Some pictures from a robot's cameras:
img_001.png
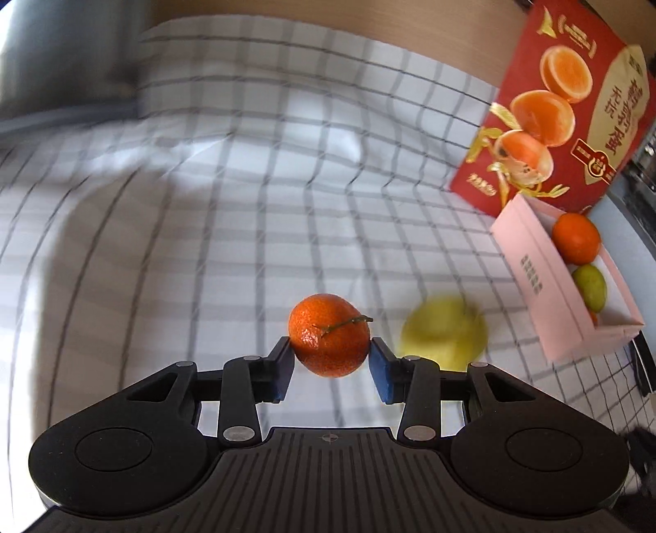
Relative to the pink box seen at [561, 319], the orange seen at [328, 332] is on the left in the image.
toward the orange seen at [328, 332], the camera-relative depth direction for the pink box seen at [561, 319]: closer
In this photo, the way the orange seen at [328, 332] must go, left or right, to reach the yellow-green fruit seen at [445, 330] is right.
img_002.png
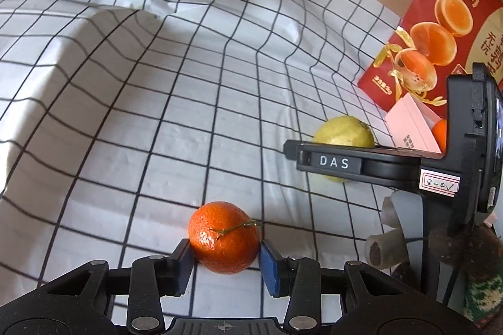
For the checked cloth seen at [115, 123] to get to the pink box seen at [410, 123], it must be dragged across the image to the right.
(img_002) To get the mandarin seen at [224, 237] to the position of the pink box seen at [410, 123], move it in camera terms 11.3 in right, 4.6 in up and 7.7 in forward.
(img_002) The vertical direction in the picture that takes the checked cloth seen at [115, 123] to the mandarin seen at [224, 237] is down.
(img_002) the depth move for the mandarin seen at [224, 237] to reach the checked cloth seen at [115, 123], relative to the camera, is farther
